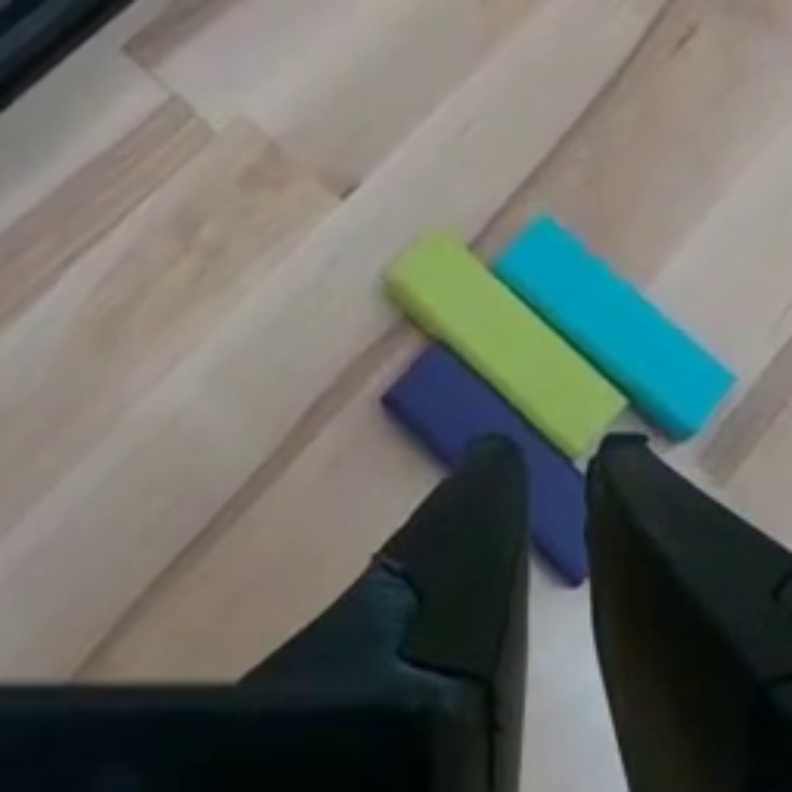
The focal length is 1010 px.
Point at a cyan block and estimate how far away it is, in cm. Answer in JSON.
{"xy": [622, 333], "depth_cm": 29.5}
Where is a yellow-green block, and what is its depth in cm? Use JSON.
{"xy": [448, 293], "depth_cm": 29.3}
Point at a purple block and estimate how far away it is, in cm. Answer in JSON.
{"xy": [442, 402], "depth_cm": 28.4}
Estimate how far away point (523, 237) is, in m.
0.300
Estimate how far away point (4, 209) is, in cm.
30.1
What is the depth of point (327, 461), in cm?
29.0
